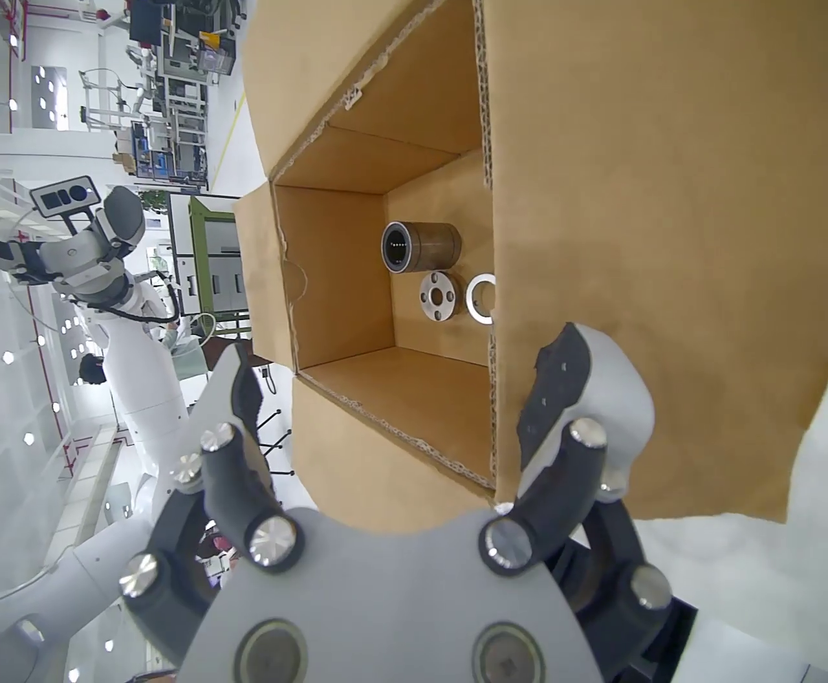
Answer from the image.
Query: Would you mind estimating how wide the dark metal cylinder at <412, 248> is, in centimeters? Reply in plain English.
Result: The width of the dark metal cylinder at <412, 248> is 4.8 centimeters.
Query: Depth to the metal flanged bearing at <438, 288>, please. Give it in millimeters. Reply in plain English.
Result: The range from the camera to the metal flanged bearing at <438, 288> is 351 millimeters.
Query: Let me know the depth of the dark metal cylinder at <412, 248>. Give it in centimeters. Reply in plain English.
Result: The dark metal cylinder at <412, 248> lies at roughly 29.5 centimeters from the camera.
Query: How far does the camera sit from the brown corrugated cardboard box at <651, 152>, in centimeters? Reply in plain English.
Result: Measured from the camera, the brown corrugated cardboard box at <651, 152> is 10.5 centimeters away.
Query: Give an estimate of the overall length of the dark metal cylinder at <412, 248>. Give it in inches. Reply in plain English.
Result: The true length of the dark metal cylinder at <412, 248>, not its pixel size, is 3.3 inches.
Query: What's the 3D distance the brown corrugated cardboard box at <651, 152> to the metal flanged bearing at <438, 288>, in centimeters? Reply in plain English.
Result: The Euclidean distance from the brown corrugated cardboard box at <651, 152> to the metal flanged bearing at <438, 288> measures 25.2 centimeters.
